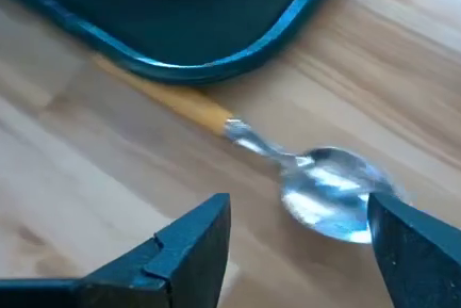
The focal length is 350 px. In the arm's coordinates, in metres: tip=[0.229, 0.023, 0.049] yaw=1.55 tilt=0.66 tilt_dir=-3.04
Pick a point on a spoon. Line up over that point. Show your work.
Spoon: pixel (329, 177)
Where the gripper would land: (304, 223)
Offset right in the image ≈ 0.014 m
Offset up in the image ≈ 0.023 m
Image right, in the arm's axes = (cos(yaw), sin(yaw)) = (cos(1.55), sin(1.55)) = (0.021, 1.000)
Image up, in the arm's axes = (-sin(yaw), cos(yaw)) = (-1.000, 0.021)
Move = offset right × image right + offset up × image up = 0.014 × (0.021, 1.000) + 0.023 × (-1.000, 0.021) = (-0.023, 0.014) m
Goal = tip + move = (0.229, 0.023) + (-0.023, 0.014) = (0.206, 0.037) m
Distance to move = √((-0.023)² + 0.014²) = 0.027 m
Lined up before moving (within 0.02 m)? 0.027 ≥ 0.02, so no
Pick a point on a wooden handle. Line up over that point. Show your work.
Wooden handle: pixel (190, 103)
Where the gripper would land: (304, 223)
Offset right in the image ≈ -0.062 m
Offset up in the image ≈ 0.066 m
Image right, in the arm's axes = (cos(yaw), sin(yaw)) = (cos(1.55), sin(1.55)) = (0.021, 1.000)
Image up, in the arm's axes = (-sin(yaw), cos(yaw)) = (-1.000, 0.021)
Move = offset right × image right + offset up × image up = -0.062 × (0.021, 1.000) + 0.066 × (-1.000, 0.021) = (-0.067, -0.061) m
Goal = tip + move = (0.229, 0.023) + (-0.067, -0.061) = (0.162, -0.038) m
Distance to move = √((-0.067)² + (-0.061)²) = 0.091 m
Lined up before moving (within 0.02 m)? 0.091 ≥ 0.02, so no
